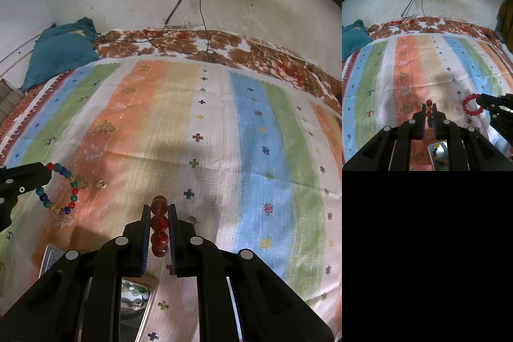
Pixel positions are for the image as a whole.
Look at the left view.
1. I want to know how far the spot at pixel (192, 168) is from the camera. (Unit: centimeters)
27.0 cm
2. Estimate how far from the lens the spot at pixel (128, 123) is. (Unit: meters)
0.326 m
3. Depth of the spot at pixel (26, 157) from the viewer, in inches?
11.4 in
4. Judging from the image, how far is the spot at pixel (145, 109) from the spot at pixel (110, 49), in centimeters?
51.8 cm
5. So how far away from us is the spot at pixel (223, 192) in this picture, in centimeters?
24.7 cm
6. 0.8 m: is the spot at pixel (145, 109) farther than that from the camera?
No
